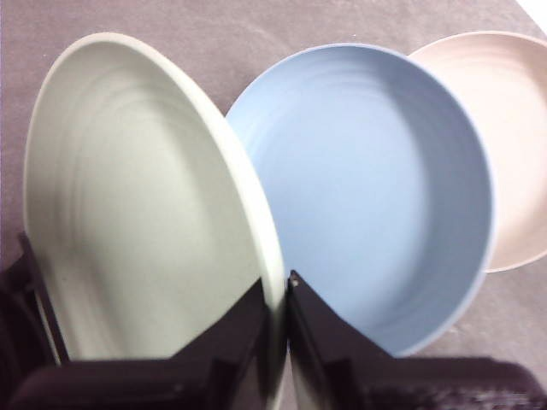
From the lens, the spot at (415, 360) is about 5.7 centimetres away.
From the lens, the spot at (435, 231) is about 22.1 centimetres away.
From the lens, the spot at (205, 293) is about 16.6 centimetres away.
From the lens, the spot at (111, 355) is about 20.9 centimetres away.
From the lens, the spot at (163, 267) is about 17.9 centimetres away.
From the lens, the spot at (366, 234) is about 25.3 centimetres away.
